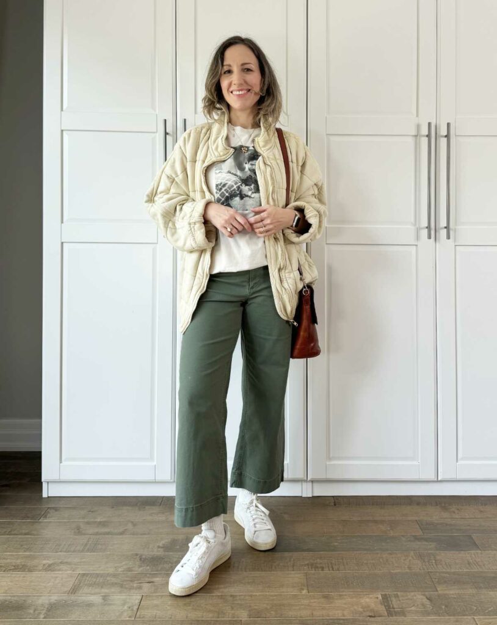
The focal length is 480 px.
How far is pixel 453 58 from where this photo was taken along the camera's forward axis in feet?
6.21

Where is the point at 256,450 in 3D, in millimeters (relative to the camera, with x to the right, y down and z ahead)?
(25, 454, 1570)

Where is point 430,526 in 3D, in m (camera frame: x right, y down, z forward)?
(0.63, 0.75, 1.67)

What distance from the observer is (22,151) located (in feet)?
7.95

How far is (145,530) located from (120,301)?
2.76 ft

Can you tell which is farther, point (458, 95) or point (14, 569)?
point (458, 95)

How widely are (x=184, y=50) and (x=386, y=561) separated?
194 cm

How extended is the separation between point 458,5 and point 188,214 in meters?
1.44

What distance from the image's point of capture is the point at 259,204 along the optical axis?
58.0 inches

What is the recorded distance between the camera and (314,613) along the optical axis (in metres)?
1.20

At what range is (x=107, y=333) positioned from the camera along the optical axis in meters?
1.89

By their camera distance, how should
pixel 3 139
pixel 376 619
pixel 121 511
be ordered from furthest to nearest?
1. pixel 3 139
2. pixel 121 511
3. pixel 376 619

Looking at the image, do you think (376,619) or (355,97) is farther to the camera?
(355,97)

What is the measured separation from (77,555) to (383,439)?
1183 mm

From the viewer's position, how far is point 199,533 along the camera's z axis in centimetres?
155

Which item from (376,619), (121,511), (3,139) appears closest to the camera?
(376,619)

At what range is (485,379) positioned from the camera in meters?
1.93

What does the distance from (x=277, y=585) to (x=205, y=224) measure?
3.44 ft

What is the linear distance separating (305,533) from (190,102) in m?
1.64

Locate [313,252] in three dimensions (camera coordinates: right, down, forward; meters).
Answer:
(0.26, -0.23, 1.89)

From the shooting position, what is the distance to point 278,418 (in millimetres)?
1559

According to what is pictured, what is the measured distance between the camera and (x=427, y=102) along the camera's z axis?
190 cm

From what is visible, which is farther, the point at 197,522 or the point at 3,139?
the point at 3,139
